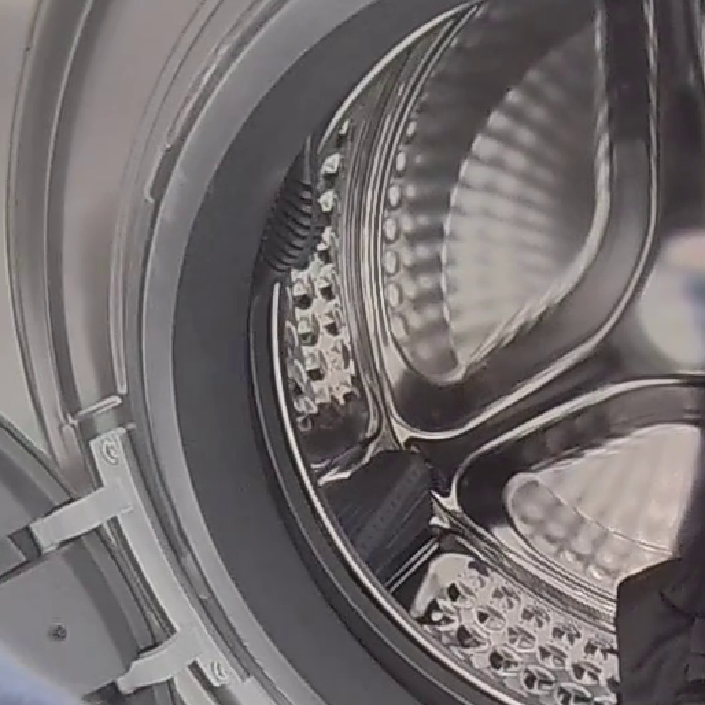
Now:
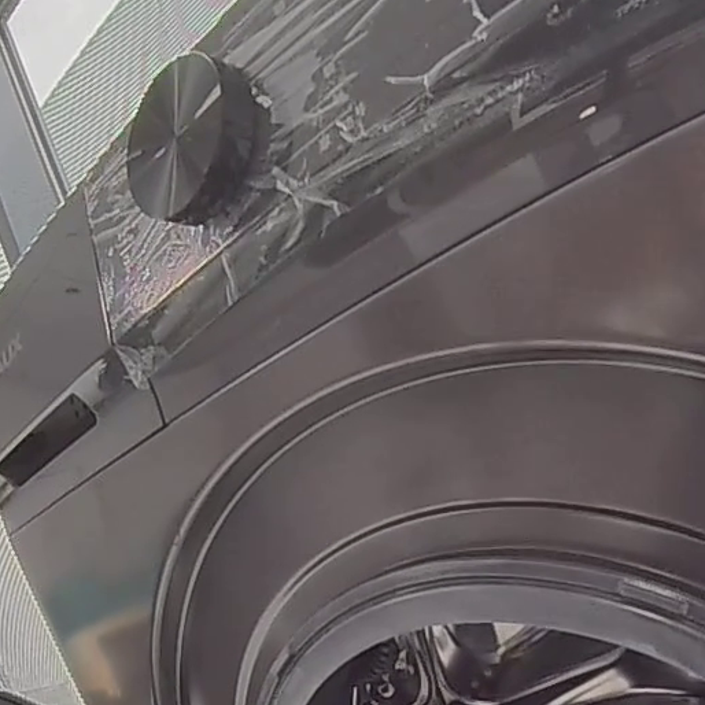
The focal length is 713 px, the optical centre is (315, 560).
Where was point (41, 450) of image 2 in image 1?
out of view
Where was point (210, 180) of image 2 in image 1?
out of view
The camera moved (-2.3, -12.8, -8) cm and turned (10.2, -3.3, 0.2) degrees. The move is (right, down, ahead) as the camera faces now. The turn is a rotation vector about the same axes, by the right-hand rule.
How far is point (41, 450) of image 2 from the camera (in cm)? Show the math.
Same point in image 1: out of view, so can't triangulate
Depth ≈ 36.3 cm
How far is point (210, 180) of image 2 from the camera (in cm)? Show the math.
Same point in image 1: out of view, so can't triangulate
Depth ≈ 22.1 cm
